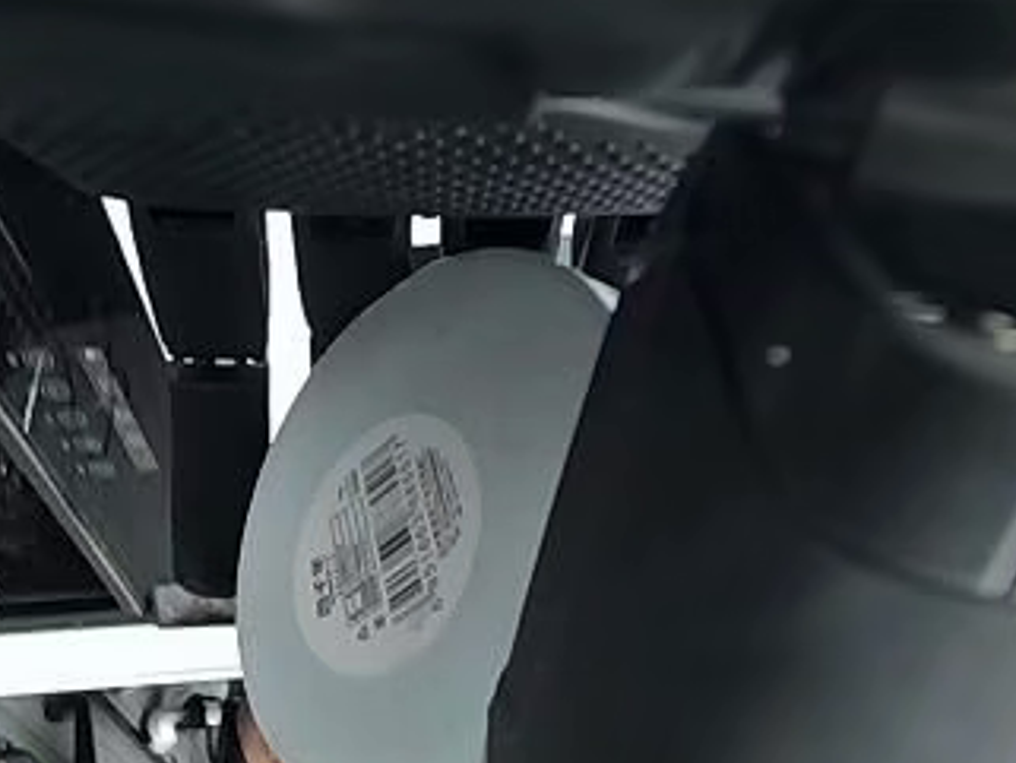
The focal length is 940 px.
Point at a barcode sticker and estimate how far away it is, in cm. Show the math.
Position in the image: (390, 530)
Edges: (356, 672), (419, 417)
Span in pixels = √((419 − 356)² + (672 − 417)²) = 263 px
Real span ≈ 3.0 cm
Distance from the camera = focal length × real span ÷ span in pixels = 940 × 3.0 ÷ 263 = 10.7 cm
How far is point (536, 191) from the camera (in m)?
0.09
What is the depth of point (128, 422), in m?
0.52
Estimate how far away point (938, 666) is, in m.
0.05
